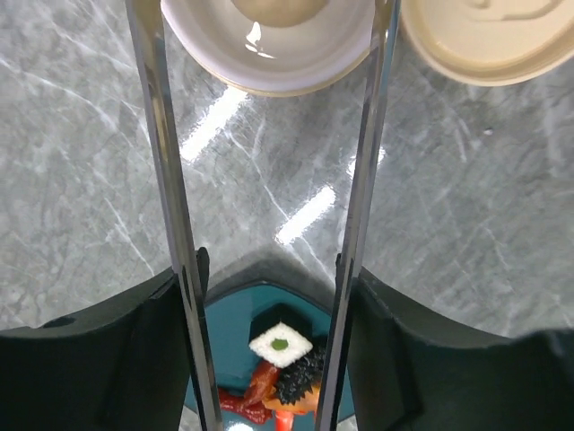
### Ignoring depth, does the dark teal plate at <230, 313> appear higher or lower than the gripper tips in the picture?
Lower.

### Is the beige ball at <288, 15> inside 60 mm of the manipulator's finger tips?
No.

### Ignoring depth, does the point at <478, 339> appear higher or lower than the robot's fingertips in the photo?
Lower.

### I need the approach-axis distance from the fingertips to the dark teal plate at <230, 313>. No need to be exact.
41 mm.

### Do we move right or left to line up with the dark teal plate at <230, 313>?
Left.

